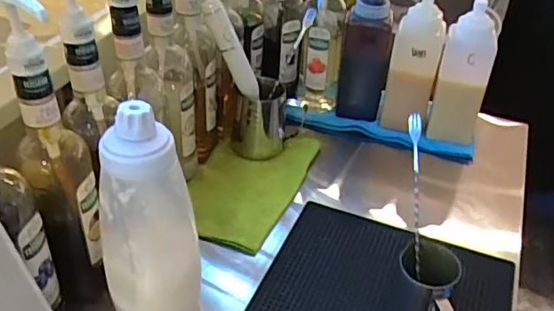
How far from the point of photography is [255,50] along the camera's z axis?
3.072 ft

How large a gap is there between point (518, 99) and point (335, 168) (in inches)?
42.20

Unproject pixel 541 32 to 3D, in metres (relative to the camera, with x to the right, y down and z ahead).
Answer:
(0.836, -0.390, 1.701)

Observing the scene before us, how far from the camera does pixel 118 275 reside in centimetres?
57.6

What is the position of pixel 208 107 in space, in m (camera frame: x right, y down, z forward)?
(-0.107, -0.075, 0.860)

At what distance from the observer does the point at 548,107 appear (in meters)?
1.76

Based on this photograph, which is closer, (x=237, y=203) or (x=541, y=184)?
(x=237, y=203)

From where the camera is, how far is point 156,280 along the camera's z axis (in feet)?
1.88

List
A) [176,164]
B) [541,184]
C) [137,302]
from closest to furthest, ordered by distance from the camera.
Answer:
1. [176,164]
2. [137,302]
3. [541,184]

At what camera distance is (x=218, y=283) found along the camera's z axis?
105.5 cm

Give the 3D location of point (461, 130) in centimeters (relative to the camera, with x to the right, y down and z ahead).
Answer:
(32.1, -4.4, 94.1)

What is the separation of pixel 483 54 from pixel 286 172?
36.1 centimetres

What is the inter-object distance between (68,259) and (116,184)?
0.551ft

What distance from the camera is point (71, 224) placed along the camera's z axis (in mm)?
590

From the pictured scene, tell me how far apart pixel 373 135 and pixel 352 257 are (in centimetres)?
30.2

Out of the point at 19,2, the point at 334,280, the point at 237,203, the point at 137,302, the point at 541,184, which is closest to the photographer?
the point at 19,2

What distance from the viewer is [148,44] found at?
28.18 inches

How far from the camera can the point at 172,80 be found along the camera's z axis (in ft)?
2.60

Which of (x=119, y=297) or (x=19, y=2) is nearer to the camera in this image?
(x=19, y=2)

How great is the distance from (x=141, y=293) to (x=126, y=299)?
28 millimetres

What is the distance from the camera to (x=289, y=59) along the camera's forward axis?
3.029ft

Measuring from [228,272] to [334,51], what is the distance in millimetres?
468

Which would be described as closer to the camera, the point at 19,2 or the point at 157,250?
the point at 19,2
